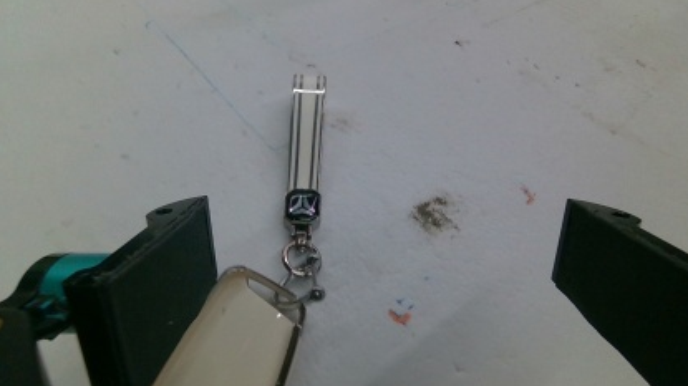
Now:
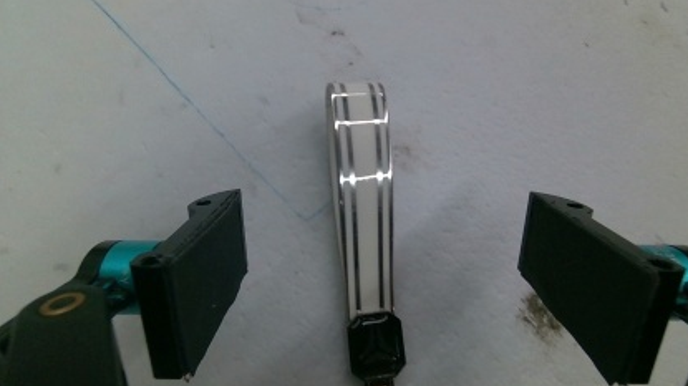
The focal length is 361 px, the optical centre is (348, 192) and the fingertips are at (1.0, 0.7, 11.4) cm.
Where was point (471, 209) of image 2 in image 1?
[384, 155]
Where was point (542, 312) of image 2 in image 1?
[428, 215]
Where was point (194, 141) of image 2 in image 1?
[196, 98]
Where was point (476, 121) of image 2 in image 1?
[394, 112]
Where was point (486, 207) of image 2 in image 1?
[395, 155]
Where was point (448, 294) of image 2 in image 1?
[361, 197]
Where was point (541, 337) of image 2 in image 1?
[425, 229]
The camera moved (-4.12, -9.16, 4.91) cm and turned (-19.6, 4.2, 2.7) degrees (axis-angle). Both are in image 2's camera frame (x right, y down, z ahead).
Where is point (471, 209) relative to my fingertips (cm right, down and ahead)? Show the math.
In image 1: (384, 155)
Lens distortion: small
Corrected for the turn = (384, 155) rotated by (19.6, -4.2, -2.7) degrees = (354, 19)
Shift in y = 19 - 209 = -190 px
Pixels from centre = 19 - 192 = -173 px
Depth = (focal length · move down - pixels from centre · move ahead) / shift = (361 · (-9.16) - (-173) · 4.91) / (-190) = (-3306.76 - (-849.43)) / (-190) = -2457.33 / (-190) = 12.9 cm
Right of the camera = (x - centre x) · depth / focal length = (471 - 348) · 12.9 / 361 = 4.4 cm
Down from the camera = (y - centre y) · depth / focal length = (209 - 192) · 12.9 / 361 = 0.6 cm
From the fingertips = (right, down, depth) - fingertips = (4.4, 0.6, 12.9) - (1.0, 0.7, 11.4) = (3.4, -0.1, 1.5) cm
Between the fingers? no
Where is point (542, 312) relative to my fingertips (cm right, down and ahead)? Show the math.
In image 1: (428, 215)
Lens distortion: small
Corrected for the turn = (428, 215) rotated by (19.6, -4.2, -2.7) degrees = (401, 86)
Shift in y = 86 - 312 = -226 px
Pixels from centre = 86 - 192 = -106 px
Depth = (focal length · move down - pixels from centre · move ahead) / shift = (361 · (-9.16) - (-106) · 4.91) / (-226) = (-3306.76 - (-520.46)) / (-226) = -2786.3 / (-226) = 12.3 cm
Right of the camera = (x - centre x) · depth / focal length = (542 - 348) · 12.3 / 361 = 6.6 cm
Down from the camera = (y - centre y) · depth / focal length = (312 - 192) · 12.3 / 361 = 4.1 cm
From the fingertips = (right, down, depth) - fingertips = (6.6, 4.1, 12.3) - (1.0, 0.7, 11.4) = (5.6, 3.4, 0.9) cm
Between the fingers? no
